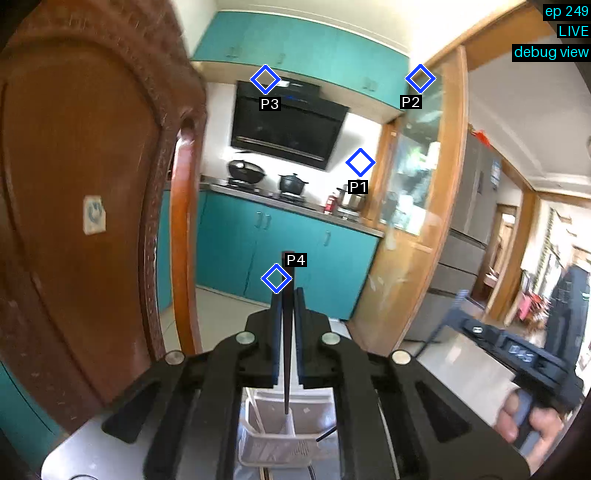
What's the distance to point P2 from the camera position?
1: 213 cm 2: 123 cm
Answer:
2: 123 cm
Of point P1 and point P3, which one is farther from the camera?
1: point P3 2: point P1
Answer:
2: point P1
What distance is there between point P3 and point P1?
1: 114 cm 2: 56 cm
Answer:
1: 114 cm
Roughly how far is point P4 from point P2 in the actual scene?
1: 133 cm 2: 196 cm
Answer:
2: 196 cm
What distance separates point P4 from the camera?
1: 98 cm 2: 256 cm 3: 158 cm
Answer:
3: 158 cm
